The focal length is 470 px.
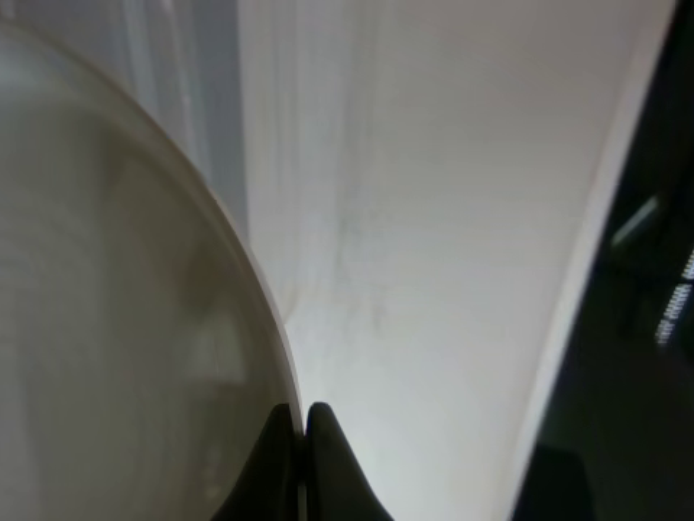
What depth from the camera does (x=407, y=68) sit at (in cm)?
44.6

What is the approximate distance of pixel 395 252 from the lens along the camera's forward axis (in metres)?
0.532

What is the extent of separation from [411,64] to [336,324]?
0.316m

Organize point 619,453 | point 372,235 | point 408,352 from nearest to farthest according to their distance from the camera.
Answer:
point 372,235
point 408,352
point 619,453

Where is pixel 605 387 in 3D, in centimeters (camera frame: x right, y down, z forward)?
(94.2, 46.5, 179.9)

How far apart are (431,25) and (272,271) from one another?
328mm

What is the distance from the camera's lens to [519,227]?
1.578 feet

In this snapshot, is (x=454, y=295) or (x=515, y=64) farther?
(x=454, y=295)

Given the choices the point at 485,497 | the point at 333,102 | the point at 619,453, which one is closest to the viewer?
the point at 333,102

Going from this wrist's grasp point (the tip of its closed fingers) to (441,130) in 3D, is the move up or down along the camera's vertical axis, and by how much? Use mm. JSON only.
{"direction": "up", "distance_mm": 158}

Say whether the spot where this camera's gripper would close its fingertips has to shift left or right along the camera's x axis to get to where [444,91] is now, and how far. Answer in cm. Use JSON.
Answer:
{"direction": "right", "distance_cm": 9.9}

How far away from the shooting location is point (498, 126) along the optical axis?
1.463 feet

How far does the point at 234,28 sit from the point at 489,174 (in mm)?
289

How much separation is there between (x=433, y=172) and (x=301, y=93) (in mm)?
158

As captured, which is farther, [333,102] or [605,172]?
[333,102]

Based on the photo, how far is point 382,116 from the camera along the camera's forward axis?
1.547ft

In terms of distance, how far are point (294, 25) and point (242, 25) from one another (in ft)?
0.178

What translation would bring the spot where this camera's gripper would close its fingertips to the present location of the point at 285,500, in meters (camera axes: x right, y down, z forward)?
(0.001, -0.002, -0.032)

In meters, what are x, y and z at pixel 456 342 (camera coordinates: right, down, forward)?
(0.126, 0.095, 0.561)

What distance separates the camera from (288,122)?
504 mm

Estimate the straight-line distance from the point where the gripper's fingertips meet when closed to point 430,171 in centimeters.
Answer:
41.6

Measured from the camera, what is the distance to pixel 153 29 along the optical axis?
13.83 inches

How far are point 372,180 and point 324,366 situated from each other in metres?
0.271

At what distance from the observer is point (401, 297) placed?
554mm

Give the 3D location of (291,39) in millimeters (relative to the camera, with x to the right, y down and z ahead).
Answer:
(-56, -221, 466)

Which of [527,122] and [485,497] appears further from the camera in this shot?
[485,497]

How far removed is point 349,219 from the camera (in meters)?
0.530
